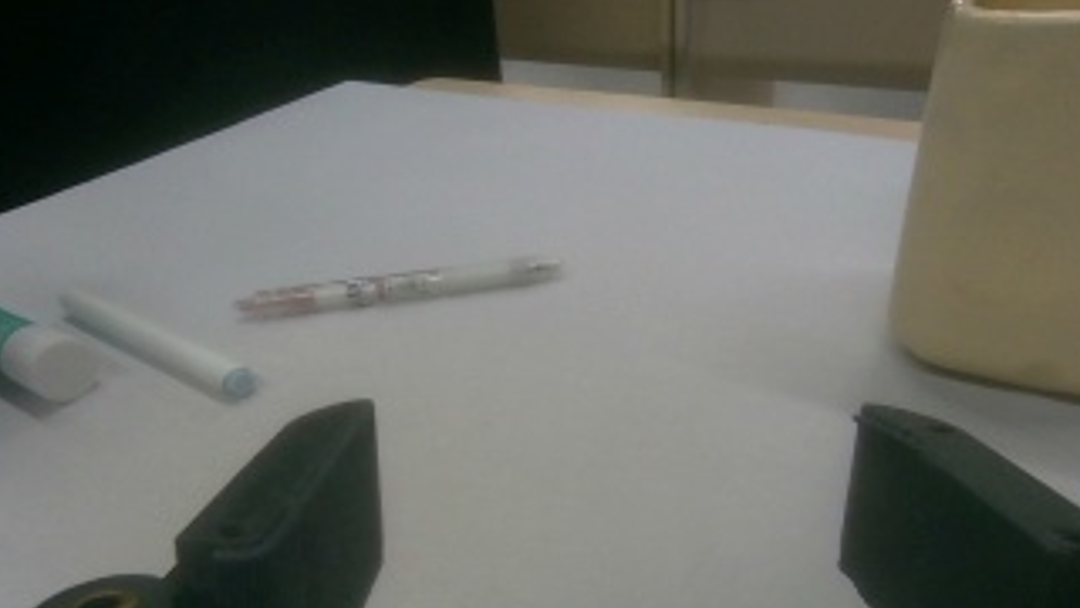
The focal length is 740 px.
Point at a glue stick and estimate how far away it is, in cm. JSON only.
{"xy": [38, 356], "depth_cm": 28.2}
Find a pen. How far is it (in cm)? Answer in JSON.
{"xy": [356, 292], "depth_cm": 32.8}
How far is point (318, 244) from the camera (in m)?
0.39
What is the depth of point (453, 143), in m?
0.50
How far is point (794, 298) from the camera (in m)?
0.30
